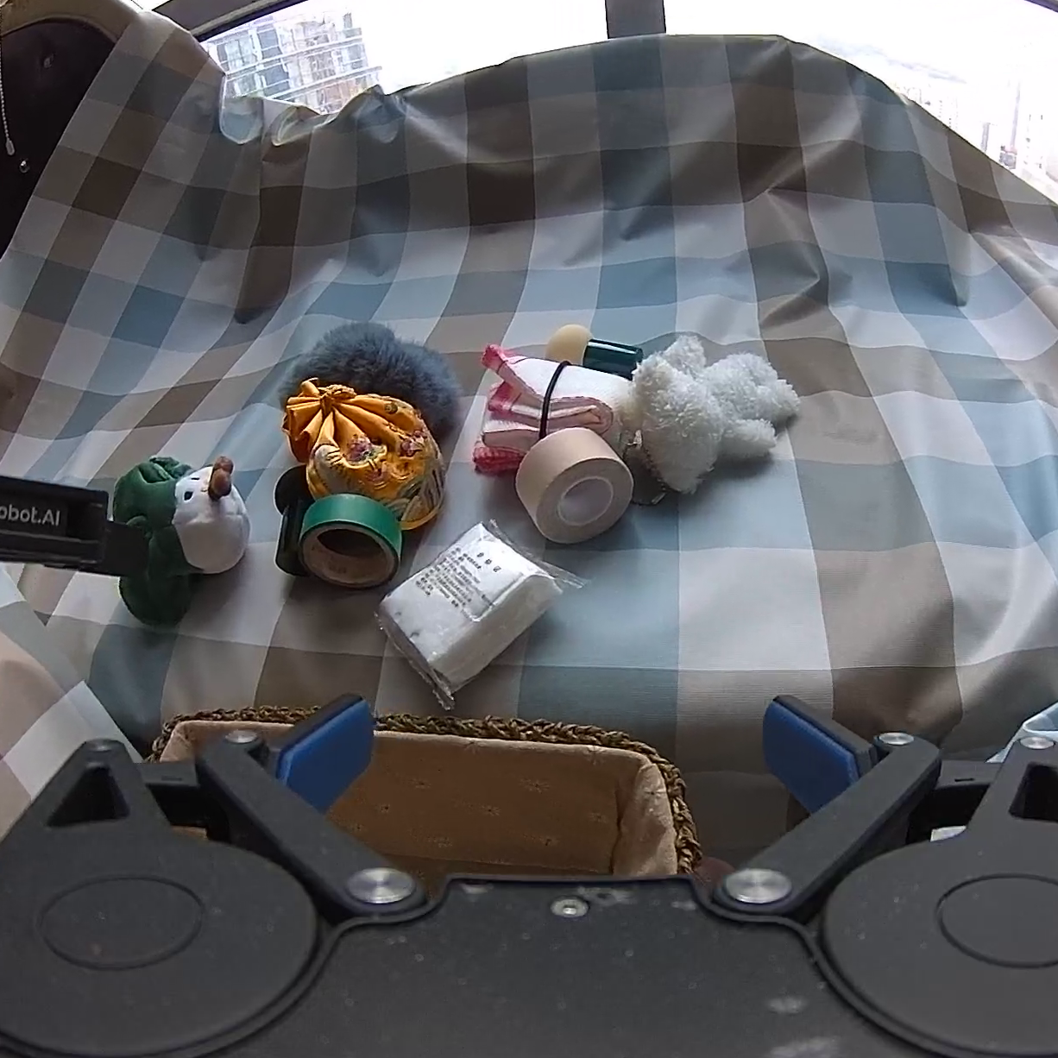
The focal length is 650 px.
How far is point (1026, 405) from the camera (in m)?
0.34
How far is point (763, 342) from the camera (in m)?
0.41
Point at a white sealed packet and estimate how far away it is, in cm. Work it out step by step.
Pixel: (470, 611)
Edges: (408, 660), (521, 553)
Size in the image = sqrt((521 - 408)^2 + (660 - 553)^2) = 156 px
Actual size: about 6.2 cm
Distance from the camera = focal length * actual size / size in the image = 650 * 6.2 / 156 = 25.8 cm
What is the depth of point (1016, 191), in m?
0.48
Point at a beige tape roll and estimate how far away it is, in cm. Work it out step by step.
Pixel: (574, 490)
Edges: (535, 442), (608, 529)
Size in the image = sqrt((608 - 535)^2 + (529 - 442)^2) = 114 px
Actual size: about 5.2 cm
Distance from the camera = focal length * actual size / size in the image = 650 * 5.2 / 114 = 29.6 cm
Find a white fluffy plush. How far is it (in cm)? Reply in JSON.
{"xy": [712, 417], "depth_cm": 29.9}
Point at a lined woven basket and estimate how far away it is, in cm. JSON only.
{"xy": [488, 805], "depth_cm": 25.2}
